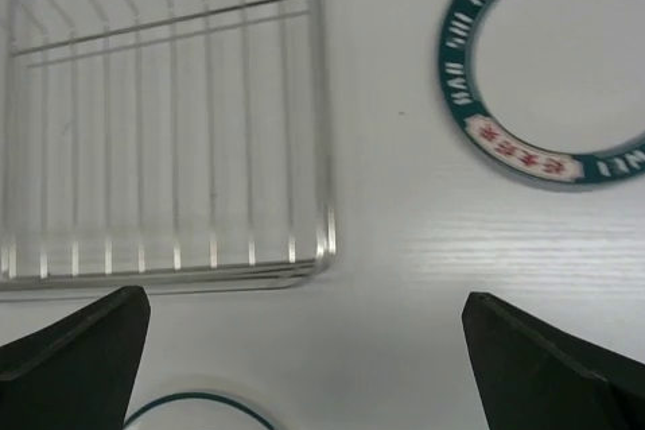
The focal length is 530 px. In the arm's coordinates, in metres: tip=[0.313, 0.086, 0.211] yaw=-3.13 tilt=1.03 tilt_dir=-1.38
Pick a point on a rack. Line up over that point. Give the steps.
Rack: pixel (129, 126)
Going straight down, the gripper lands at: (400, 303)
Offset right in the image ~ -0.214 m
Offset up in the image ~ 0.146 m
Image right, in the arm's axes = (cos(yaw), sin(yaw)) = (cos(-3.13), sin(-3.13)) = (-1.000, -0.012)
Image up, in the arm's axes = (-sin(yaw), cos(yaw)) = (0.012, -1.000)
Move = offset right * image right + offset up * image up = -0.214 * (-1.000, -0.012) + 0.146 * (0.012, -1.000) = (0.216, -0.143) m
New position = tip + move = (0.313, 0.086) + (0.216, -0.143) = (0.529, -0.057) m
Length of the move = sqrt(0.216**2 + (-0.143)**2) = 0.259 m
Lined up before the move (within 0.02 m)? 0.259 >= 0.02, so no
